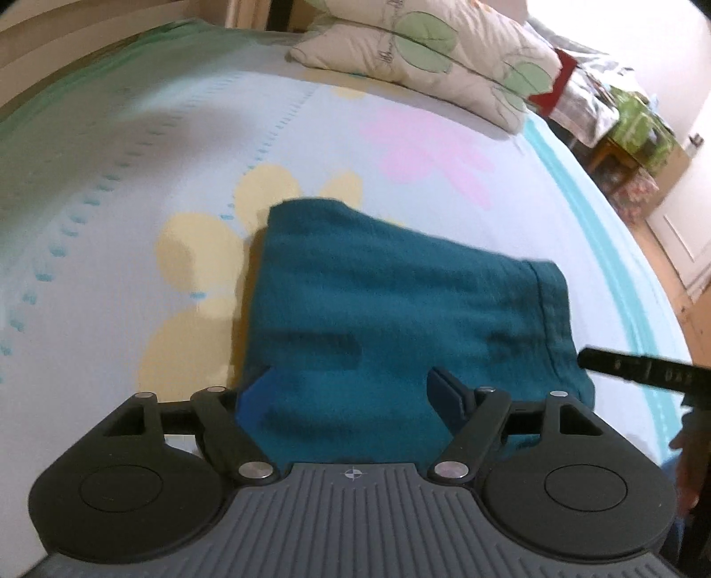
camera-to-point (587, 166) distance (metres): 1.492
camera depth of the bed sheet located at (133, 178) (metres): 0.261
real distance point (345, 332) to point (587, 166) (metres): 2.007
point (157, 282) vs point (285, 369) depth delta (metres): 0.032
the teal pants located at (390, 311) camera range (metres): 0.209
